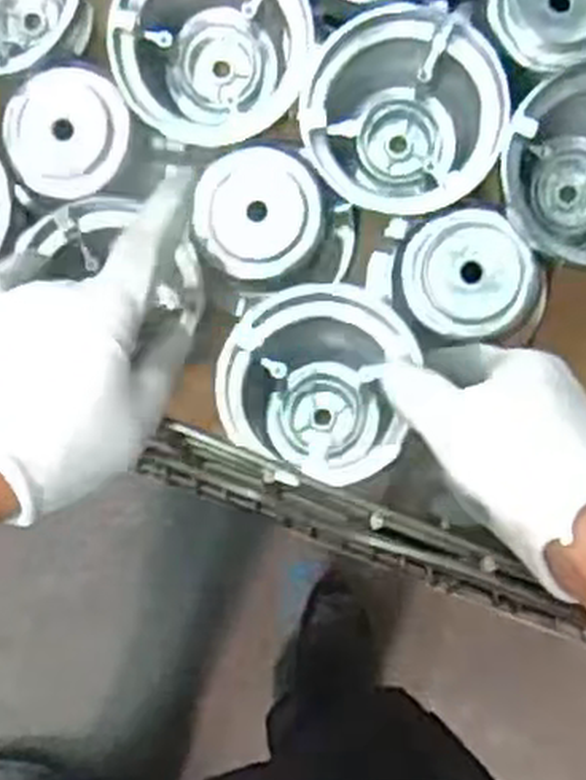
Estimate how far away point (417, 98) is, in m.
0.475
